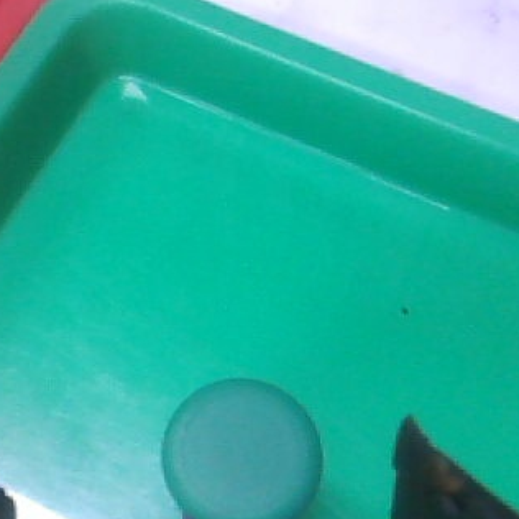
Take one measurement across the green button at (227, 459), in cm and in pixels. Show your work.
Physical span ≈ 3.7 cm
Opposite edges: (163, 459), (321, 459)
Span in the image = 321 − 163 = 158 px
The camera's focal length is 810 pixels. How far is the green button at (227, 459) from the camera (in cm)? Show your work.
Depth = focal length × physical span ÷ span in the image = 810 × 3.7 ÷ 158 = 19.0 cm
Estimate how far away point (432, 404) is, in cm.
27.0
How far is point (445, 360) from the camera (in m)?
0.28
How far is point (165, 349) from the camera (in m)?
0.28
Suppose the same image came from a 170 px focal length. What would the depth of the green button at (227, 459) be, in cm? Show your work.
Depth = focal length × physical span ÷ span in the image = 170 × 3.7 ÷ 158 = 4.0 cm
